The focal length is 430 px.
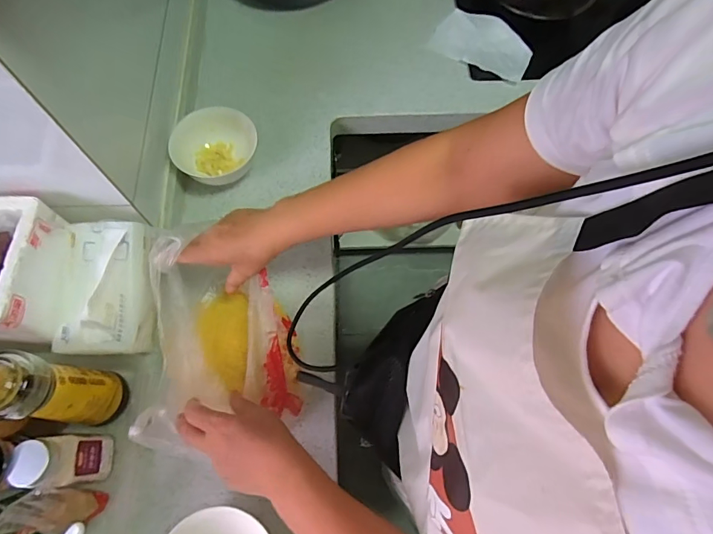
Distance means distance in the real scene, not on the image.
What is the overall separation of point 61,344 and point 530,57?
835 millimetres

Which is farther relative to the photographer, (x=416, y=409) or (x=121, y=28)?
(x=121, y=28)

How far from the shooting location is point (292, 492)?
37.9 cm

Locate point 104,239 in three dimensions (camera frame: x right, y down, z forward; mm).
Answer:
(-304, -33, 511)

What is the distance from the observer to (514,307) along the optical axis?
222 millimetres

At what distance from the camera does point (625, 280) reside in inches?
7.74

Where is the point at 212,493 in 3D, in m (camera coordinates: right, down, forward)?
(-0.173, 0.272, 0.522)

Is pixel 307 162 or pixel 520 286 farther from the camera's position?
pixel 307 162

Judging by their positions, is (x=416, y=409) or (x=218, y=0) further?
(x=218, y=0)

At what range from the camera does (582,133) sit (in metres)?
0.256

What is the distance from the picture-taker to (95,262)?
1.660 feet

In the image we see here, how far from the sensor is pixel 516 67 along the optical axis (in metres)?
0.763

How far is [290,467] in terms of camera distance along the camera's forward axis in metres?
0.393

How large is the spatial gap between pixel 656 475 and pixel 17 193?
2.076 feet

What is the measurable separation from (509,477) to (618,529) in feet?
0.178

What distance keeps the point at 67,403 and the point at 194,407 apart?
0.129 meters

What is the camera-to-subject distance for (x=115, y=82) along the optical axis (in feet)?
2.752

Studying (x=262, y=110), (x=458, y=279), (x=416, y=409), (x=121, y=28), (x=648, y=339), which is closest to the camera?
(x=648, y=339)

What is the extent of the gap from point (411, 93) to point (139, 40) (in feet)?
1.783

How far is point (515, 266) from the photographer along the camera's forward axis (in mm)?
249

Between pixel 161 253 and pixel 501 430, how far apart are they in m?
0.395

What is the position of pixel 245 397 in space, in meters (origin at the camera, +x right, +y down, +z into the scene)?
(-0.122, 0.142, 0.474)

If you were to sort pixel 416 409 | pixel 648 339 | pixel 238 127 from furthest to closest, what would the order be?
pixel 238 127 → pixel 416 409 → pixel 648 339
